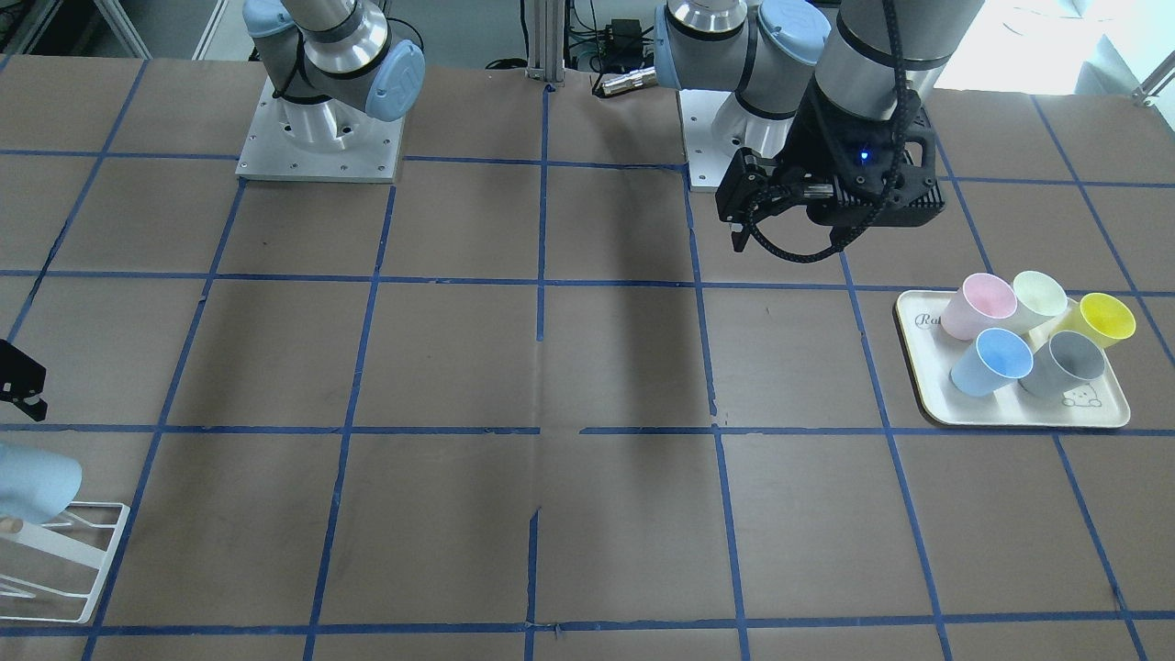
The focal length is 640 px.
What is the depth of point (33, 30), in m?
2.306
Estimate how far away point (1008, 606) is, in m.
0.768
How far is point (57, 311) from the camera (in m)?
0.904
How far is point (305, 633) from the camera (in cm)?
71.7
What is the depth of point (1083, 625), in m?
0.765
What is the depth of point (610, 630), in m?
0.735
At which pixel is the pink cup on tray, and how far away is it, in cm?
(983, 298), 93.6 cm
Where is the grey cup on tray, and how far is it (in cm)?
(1067, 359), 88.8 cm
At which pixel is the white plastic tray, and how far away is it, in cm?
(1102, 400), 90.9 cm
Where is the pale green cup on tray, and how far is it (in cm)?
(1038, 298), 93.7 cm
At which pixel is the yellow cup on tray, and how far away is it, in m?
(1099, 316), 0.923 m
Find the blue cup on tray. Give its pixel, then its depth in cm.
(998, 358), 89.5 cm
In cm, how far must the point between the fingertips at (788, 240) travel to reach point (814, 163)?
12.5
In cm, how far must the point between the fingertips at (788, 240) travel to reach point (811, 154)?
12.9
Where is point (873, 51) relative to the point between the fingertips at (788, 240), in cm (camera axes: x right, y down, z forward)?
-1.0, -8.3, -19.7
